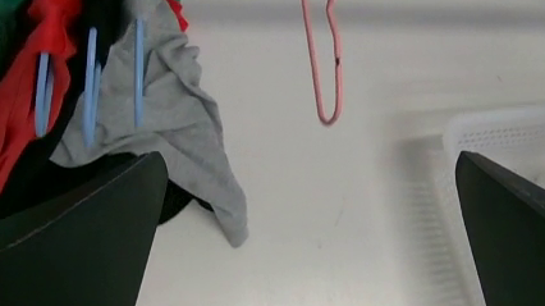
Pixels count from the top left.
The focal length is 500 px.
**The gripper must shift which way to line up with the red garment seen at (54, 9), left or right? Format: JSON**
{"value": "left"}

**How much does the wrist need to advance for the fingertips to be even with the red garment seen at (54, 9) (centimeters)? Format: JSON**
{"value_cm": 11.6}

